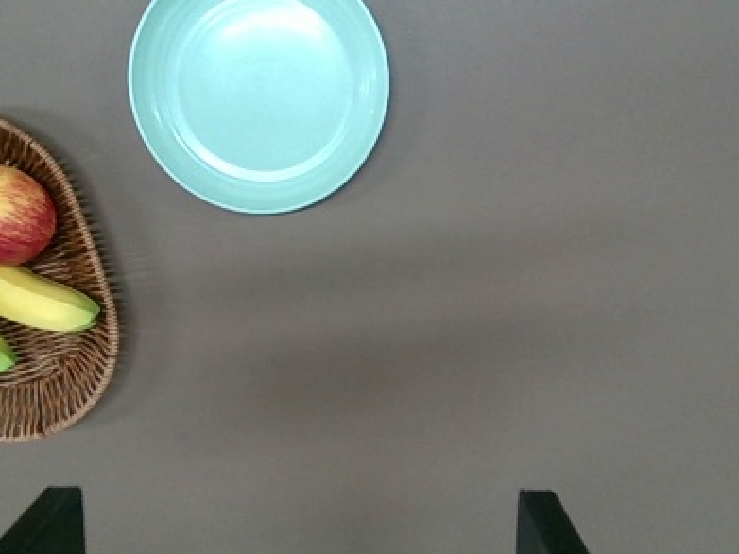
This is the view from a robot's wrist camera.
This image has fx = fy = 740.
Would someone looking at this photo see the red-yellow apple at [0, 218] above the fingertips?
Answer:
Yes.
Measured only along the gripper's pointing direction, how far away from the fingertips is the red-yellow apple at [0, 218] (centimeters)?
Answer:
It's 36.4 cm.
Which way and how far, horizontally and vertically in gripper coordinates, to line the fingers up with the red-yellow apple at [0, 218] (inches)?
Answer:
Shift 9.5 in left and 1.5 in up.
